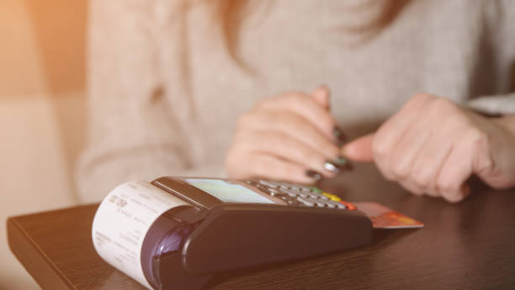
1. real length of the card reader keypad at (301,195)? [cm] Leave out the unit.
7.3
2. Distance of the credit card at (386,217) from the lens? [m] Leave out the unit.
0.555
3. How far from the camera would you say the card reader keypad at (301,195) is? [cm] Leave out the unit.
52.5
